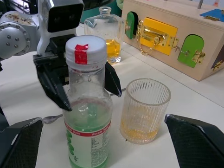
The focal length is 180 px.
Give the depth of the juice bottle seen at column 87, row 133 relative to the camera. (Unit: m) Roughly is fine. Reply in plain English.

In camera coordinates, the juice bottle seen at column 87, row 133 has a depth of 0.21 metres.

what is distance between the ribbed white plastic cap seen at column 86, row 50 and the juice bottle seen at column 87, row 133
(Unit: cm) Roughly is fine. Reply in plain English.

The ribbed white plastic cap seen at column 86, row 50 and the juice bottle seen at column 87, row 133 sit about 10 centimetres from each other.

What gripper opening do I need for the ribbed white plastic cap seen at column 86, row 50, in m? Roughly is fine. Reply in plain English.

Width-wise, the ribbed white plastic cap seen at column 86, row 50 comes in at 0.04 metres.

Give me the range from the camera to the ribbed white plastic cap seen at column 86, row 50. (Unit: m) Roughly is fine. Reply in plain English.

The camera is separated from the ribbed white plastic cap seen at column 86, row 50 by 0.16 metres.

